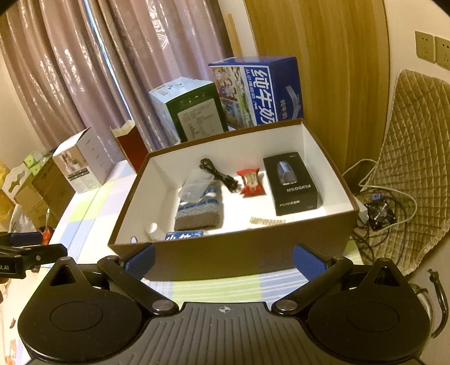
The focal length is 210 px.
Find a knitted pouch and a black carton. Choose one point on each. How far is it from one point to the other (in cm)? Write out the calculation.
Knitted pouch: pixel (199, 207), depth ≈ 40.8 cm
Black carton: pixel (291, 185), depth ≈ 36.2 cm
Difference across the image ≈ 17.2 cm
Depth difference = 40.8 - 36.2 = 4.6 cm
Distance = √(difference across the image² + depth difference²) = √(17.2² + 4.6²) = 17.8 cm
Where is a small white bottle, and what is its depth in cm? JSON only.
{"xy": [154, 230], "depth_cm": 37.4}
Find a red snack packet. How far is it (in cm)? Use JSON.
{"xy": [250, 182], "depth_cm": 42.6}
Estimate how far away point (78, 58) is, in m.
0.995
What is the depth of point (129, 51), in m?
1.059
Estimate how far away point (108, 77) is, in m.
1.134
